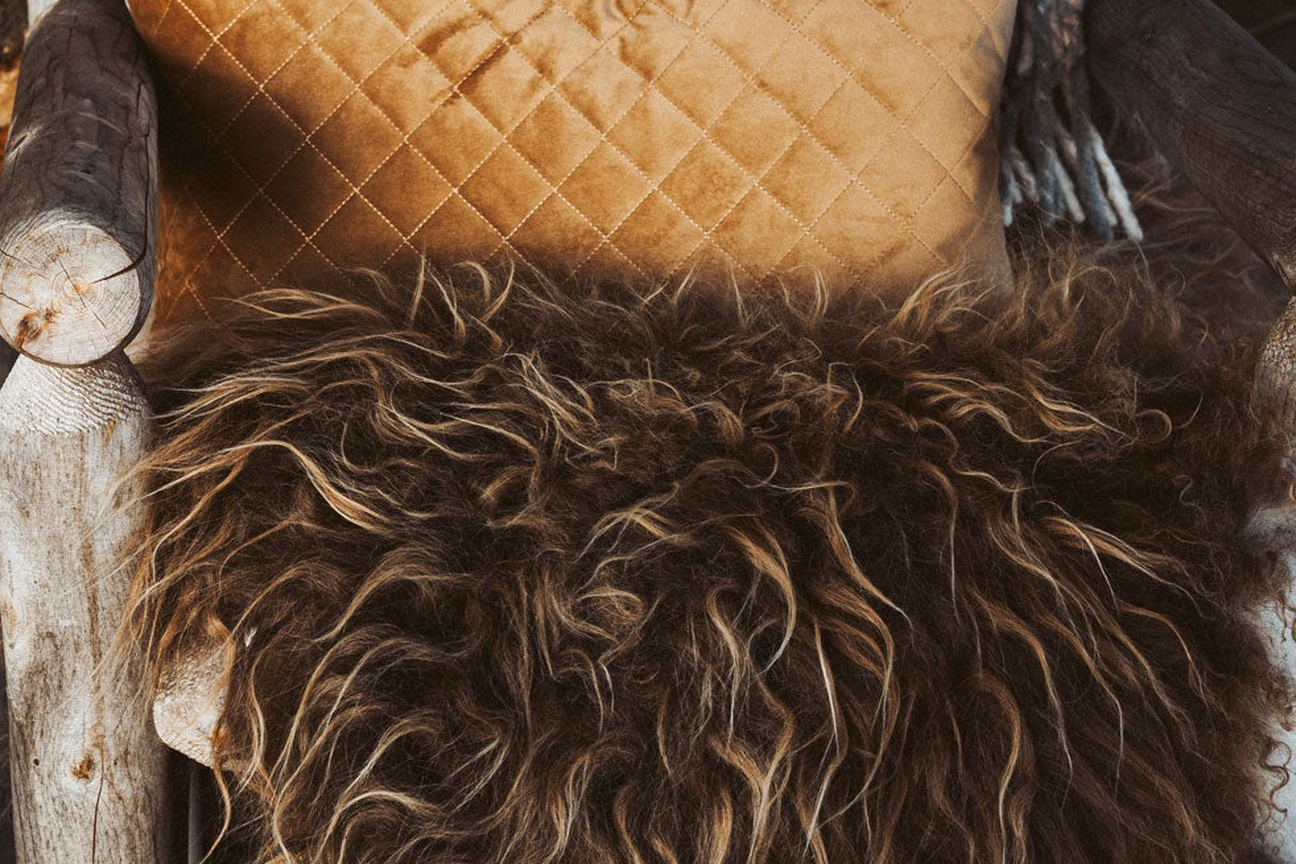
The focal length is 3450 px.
Question: What is the depth value of the wooden armrest located at (74,187)?
A. 1.66 meters
B. 0.96 meters
Answer: A

